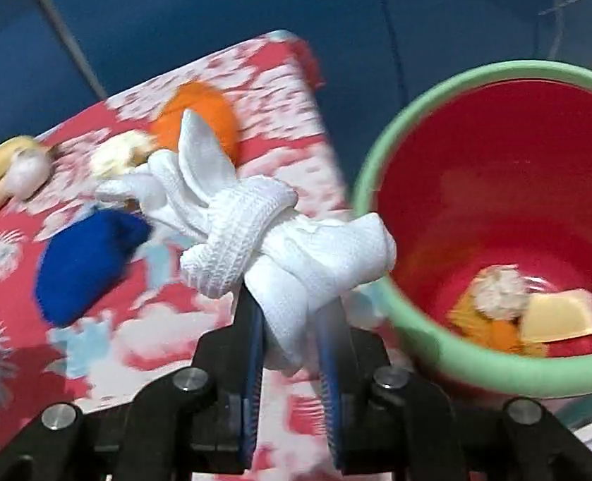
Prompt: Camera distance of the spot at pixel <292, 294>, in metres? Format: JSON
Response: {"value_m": 0.111}

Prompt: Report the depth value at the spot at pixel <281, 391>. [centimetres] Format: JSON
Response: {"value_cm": 19.3}

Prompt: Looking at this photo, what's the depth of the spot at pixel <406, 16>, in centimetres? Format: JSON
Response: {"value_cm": 64.4}

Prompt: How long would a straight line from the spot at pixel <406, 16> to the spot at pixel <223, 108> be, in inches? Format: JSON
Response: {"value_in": 19.9}

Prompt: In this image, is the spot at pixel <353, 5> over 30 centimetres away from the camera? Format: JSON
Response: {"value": true}

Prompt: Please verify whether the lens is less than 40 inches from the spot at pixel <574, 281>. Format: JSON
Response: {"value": true}

